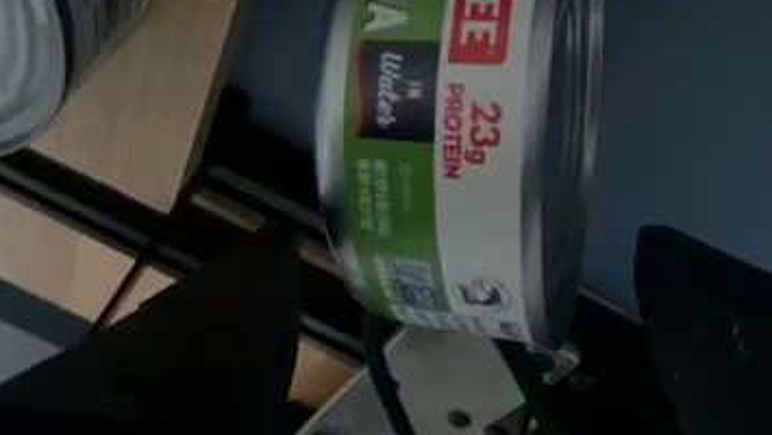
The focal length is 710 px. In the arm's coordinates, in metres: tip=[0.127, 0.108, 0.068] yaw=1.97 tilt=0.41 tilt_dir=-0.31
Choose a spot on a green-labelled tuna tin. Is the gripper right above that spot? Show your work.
Green-labelled tuna tin: pixel (457, 88)
Where the gripper would land: (483, 261)
Gap right in the picture ≈ -0.005 m
Gap up in the picture ≈ 0.028 m
Picture right, in the arm's axes = (cos(yaw), sin(yaw)) = (cos(1.97), sin(1.97)) = (-0.389, 0.921)
Picture up, in the arm's axes = (-sin(yaw), cos(yaw)) = (-0.921, -0.389)
Move = gap right × picture right + gap up × picture up = -0.005 × (-0.389, 0.921) + 0.028 × (-0.921, -0.389) = (-0.024, -0.015) m
Goal = tip + move = (0.127, 0.108) + (-0.024, -0.015) = (0.103, 0.093) m
Distance to move = √((-0.024)² + (-0.015)²) = 0.028 m
Lined up (within 0.02 m)? 0.028 ≥ 0.02, so no
